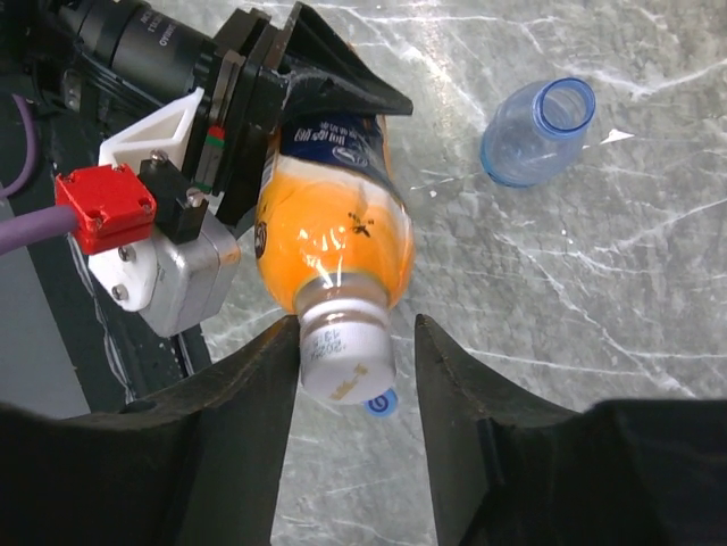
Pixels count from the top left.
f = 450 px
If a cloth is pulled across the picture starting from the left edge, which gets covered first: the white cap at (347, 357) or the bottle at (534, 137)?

the white cap

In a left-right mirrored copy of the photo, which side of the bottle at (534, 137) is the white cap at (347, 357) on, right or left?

right

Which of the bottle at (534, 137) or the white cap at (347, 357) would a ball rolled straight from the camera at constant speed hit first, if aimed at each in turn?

the white cap

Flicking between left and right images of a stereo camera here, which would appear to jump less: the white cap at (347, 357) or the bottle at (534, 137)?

the bottle

